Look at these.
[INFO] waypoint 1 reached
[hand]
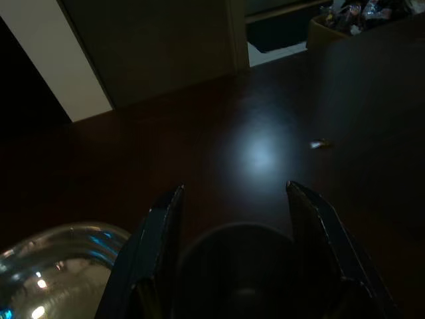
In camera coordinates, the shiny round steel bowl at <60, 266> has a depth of 22.4 cm.
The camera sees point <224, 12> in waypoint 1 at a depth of 93.9 cm.
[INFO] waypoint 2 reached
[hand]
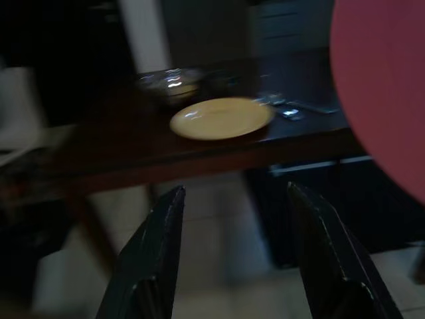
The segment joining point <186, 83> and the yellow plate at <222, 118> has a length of 14.7 cm.
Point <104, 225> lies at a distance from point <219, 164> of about 30.0 cm.
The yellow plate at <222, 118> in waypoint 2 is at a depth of 58.8 cm.
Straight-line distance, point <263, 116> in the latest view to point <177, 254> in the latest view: 49.5 cm.
